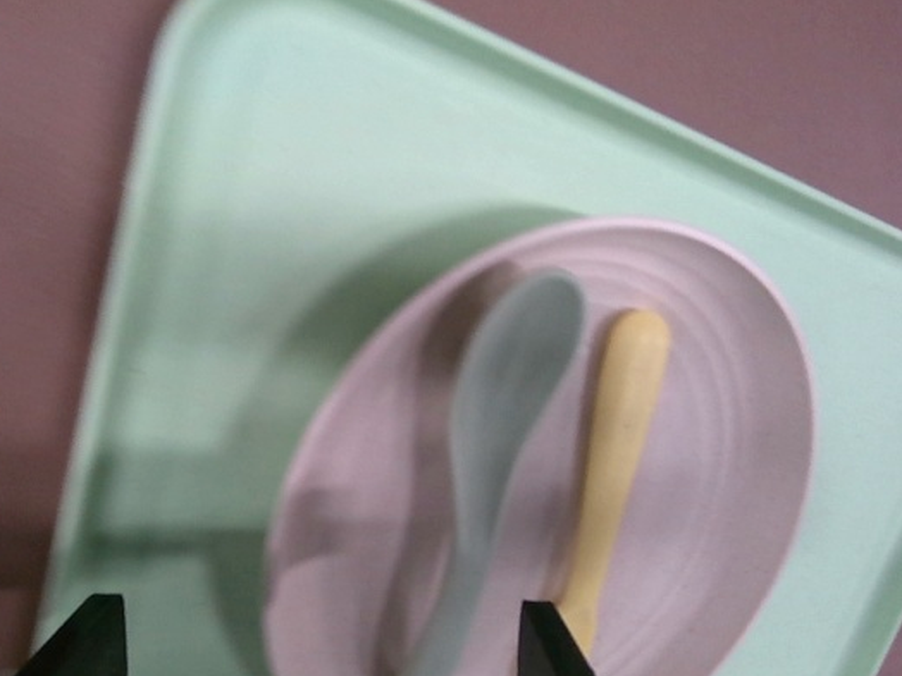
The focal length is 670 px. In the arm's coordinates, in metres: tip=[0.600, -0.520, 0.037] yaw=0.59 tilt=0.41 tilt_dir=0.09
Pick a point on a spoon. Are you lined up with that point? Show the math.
Spoon: pixel (522, 348)
Spot straight below the gripper: (294, 581)
Gap right in the picture ≈ 0.062 m
Gap up in the picture ≈ 0.064 m
Picture right, in the arm's axes = (cos(yaw), sin(yaw)) = (cos(0.59), sin(0.59)) = (0.831, 0.556)
Picture up, in the arm's axes = (-sin(yaw), cos(yaw)) = (-0.556, 0.831)
Move = gap right * picture right + gap up * picture up = 0.062 * (0.831, 0.556) + 0.064 * (-0.556, 0.831) = (0.016, 0.088) m
Goal = tip + move = (0.600, -0.520) + (0.016, 0.088) = (0.616, -0.432) m
Length of the move = sqrt(0.016^2 + 0.088^2) = 0.089 m
Lined up (within 0.02 m)? 0.089 >= 0.02, so no
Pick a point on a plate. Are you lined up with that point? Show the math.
Plate: pixel (362, 525)
Spot straight below the gripper: (294, 581)
Gap right in the picture ≈ 0.022 m
Gap up in the picture ≈ 0.012 m
Picture right, in the arm's axes = (cos(yaw), sin(yaw)) = (cos(0.59), sin(0.59)) = (0.831, 0.556)
Picture up, in the arm's axes = (-sin(yaw), cos(yaw)) = (-0.556, 0.831)
Move = gap right * picture right + gap up * picture up = 0.022 * (0.831, 0.556) + 0.012 * (-0.556, 0.831) = (0.012, 0.022) m
Goal = tip + move = (0.600, -0.520) + (0.012, 0.022) = (0.612, -0.498) m
Length of the move = sqrt(0.012^2 + 0.022^2) = 0.025 m
Lined up (within 0.02 m)? 0.025 >= 0.02, so no
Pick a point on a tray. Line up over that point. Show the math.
Tray: pixel (343, 138)
Spot straight below the gripper: (294, 581)
Gap right in the picture ≈ 0.020 m
Gap up in the picture ≈ 0.119 m
Picture right, in the arm's axes = (cos(yaw), sin(yaw)) = (cos(0.59), sin(0.59)) = (0.831, 0.556)
Picture up, in the arm's axes = (-sin(yaw), cos(yaw)) = (-0.556, 0.831)
Move = gap right * picture right + gap up * picture up = 0.020 * (0.831, 0.556) + 0.119 * (-0.556, 0.831) = (-0.050, 0.110) m
Goal = tip + move = (0.600, -0.520) + (-0.050, 0.110) = (0.550, -0.410) m
Length of the move = sqrt((-0.050)^2 + 0.110^2) = 0.121 m
Lined up before the move (within 0.02 m)? 0.121 >= 0.02, so no
